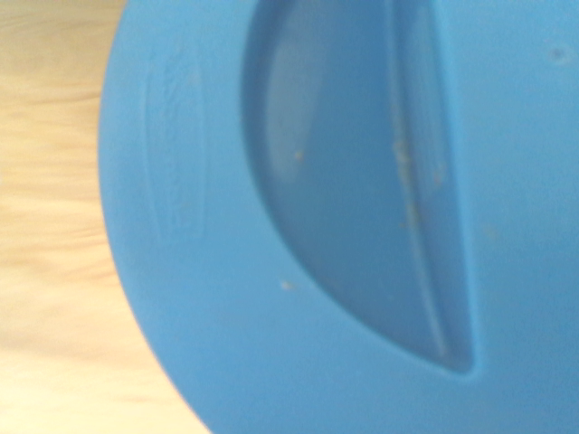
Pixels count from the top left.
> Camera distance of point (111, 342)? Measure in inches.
14
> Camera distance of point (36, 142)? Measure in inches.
15
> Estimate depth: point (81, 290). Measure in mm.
374
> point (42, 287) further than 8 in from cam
yes
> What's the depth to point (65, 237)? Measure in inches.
15
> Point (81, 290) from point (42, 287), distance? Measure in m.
0.03
